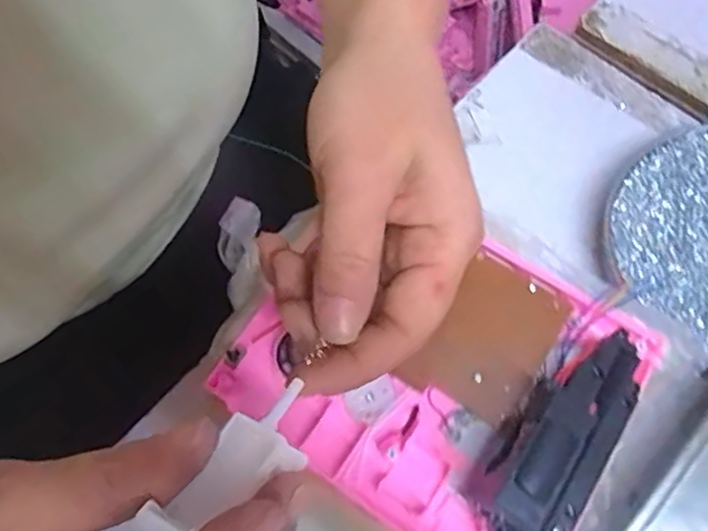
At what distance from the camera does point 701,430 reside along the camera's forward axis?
0.855ft

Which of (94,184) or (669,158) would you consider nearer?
(94,184)

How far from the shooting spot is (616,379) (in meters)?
0.254

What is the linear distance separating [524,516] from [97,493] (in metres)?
0.142

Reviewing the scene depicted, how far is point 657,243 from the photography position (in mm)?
316

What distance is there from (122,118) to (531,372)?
0.203 meters

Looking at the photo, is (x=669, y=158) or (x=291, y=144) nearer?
(x=669, y=158)

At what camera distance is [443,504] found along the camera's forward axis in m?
0.263

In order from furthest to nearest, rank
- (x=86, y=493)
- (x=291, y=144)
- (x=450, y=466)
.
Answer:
(x=291, y=144) → (x=450, y=466) → (x=86, y=493)

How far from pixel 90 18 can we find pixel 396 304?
14.9 centimetres

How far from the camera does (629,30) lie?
1.214 feet

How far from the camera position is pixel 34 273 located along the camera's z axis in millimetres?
248

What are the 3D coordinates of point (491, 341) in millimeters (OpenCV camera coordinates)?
(64, 35, 285)

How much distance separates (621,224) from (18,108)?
28.0cm

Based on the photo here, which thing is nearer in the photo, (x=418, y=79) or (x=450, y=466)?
(x=418, y=79)

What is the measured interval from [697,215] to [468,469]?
0.604 ft

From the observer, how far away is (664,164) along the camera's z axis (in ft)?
1.070

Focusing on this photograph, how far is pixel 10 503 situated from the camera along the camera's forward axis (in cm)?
16.1

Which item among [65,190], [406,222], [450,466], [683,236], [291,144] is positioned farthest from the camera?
[291,144]

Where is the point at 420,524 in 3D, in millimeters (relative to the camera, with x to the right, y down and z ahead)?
(29, 108, 261)

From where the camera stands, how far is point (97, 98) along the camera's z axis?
0.233 meters

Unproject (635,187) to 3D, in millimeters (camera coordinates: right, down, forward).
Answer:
(153, -43, 326)

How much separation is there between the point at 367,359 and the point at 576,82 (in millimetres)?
261
